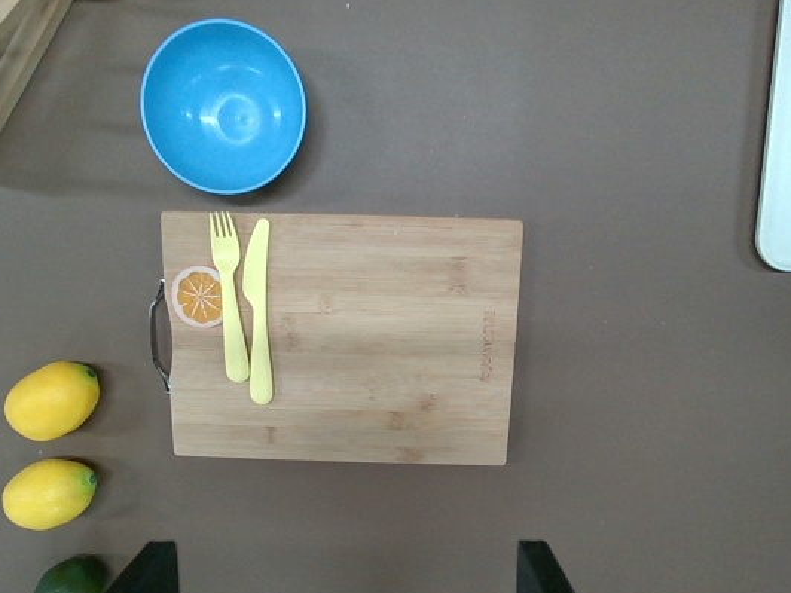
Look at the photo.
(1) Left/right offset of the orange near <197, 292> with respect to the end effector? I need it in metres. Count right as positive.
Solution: -0.163
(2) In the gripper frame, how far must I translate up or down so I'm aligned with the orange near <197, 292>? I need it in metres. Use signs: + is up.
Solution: 0.071
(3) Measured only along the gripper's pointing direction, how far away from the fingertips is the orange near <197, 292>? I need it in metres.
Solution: 0.371
